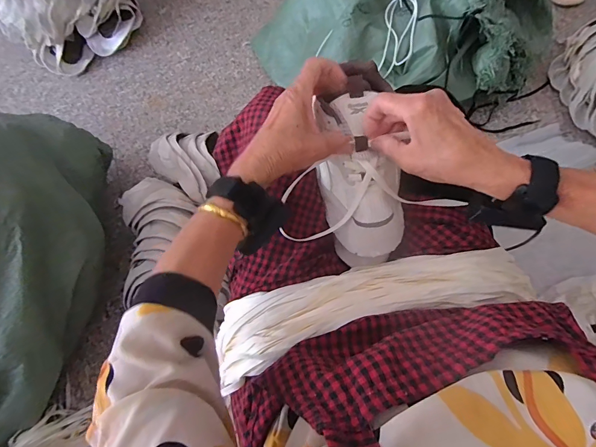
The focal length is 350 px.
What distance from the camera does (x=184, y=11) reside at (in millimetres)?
1223

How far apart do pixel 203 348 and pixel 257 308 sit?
11.0cm

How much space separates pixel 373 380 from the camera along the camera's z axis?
25.2cm

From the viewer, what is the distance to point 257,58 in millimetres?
1114

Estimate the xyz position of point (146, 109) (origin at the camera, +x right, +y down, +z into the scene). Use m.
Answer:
(-0.456, -0.343, 1.058)

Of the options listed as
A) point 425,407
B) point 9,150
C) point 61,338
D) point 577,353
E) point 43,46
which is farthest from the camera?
point 43,46

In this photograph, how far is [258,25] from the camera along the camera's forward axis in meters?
1.18

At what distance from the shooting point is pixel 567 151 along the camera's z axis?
35.07 inches

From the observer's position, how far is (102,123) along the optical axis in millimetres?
1041

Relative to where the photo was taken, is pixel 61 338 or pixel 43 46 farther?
pixel 43 46

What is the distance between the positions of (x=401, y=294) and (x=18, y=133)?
2.255 feet

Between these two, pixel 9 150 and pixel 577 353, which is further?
pixel 9 150

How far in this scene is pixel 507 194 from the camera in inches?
12.67

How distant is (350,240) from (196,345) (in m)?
0.21

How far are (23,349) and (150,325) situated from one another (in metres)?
0.48

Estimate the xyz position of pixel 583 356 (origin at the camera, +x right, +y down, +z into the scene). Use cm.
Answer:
(19.8, 9.2, 24.5)

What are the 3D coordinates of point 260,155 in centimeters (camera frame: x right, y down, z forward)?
(-3.6, -6.6, 34.3)

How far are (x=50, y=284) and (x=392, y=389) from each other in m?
0.61

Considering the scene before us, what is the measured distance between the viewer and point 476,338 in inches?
10.57

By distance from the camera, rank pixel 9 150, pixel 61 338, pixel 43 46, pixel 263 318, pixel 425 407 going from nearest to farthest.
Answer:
pixel 425 407 → pixel 263 318 → pixel 9 150 → pixel 61 338 → pixel 43 46

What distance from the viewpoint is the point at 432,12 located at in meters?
0.79

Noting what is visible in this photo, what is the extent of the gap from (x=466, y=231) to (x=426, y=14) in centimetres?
61.5

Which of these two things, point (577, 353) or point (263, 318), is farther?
point (263, 318)
